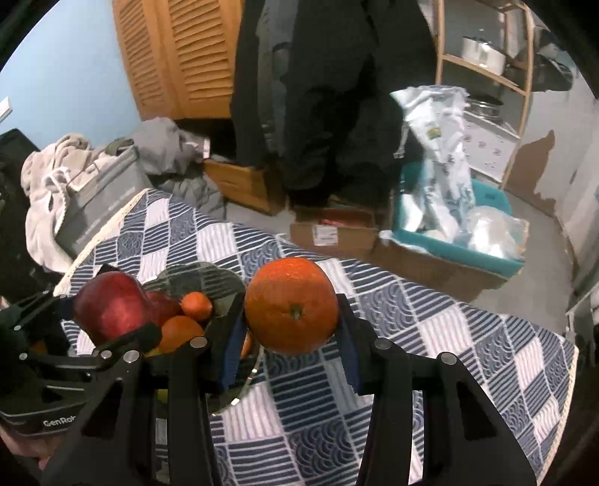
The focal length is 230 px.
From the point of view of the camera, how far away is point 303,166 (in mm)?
532

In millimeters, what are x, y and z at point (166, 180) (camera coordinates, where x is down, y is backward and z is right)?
(-244, -799, -484)

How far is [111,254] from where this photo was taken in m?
0.42

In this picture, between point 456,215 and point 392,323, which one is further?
point 456,215

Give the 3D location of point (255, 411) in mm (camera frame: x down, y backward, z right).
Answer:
(202, -220, -41)

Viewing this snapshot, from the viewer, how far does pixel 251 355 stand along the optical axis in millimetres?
270

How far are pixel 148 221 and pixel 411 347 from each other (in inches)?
22.77

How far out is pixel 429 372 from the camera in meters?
0.06

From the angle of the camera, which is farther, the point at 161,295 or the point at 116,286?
the point at 161,295

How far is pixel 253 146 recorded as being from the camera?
60.2 centimetres

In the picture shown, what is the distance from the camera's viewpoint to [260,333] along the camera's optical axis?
9.5cm

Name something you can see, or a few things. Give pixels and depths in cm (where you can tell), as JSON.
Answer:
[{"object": "teal bin", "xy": [461, 243]}, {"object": "red apple", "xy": [111, 307], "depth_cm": 11.3}, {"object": "small tangerine", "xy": [197, 305], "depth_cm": 30.4}, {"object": "wooden shelf", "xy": [486, 72]}, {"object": "plate", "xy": [202, 275], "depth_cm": 37.7}]

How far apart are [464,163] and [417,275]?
0.32 meters

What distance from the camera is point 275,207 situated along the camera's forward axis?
0.94 metres

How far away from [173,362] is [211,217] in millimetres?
397

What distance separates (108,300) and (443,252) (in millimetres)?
522

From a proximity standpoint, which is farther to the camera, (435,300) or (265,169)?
(265,169)

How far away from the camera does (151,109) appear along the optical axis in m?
0.82
